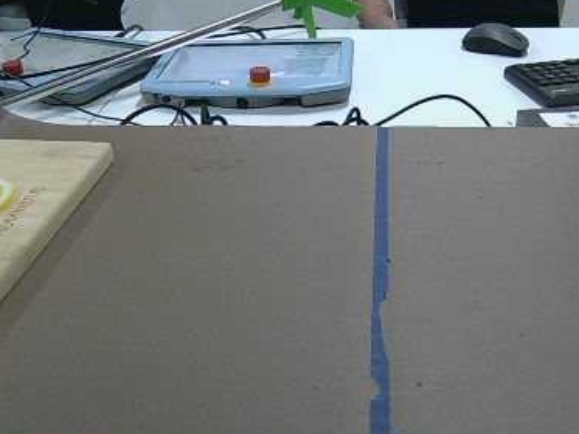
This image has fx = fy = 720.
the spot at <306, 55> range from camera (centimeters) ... 109.1
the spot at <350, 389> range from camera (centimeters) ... 37.5
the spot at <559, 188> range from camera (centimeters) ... 55.2
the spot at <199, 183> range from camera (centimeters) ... 58.4
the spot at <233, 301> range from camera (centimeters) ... 44.6
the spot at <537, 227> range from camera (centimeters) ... 50.7
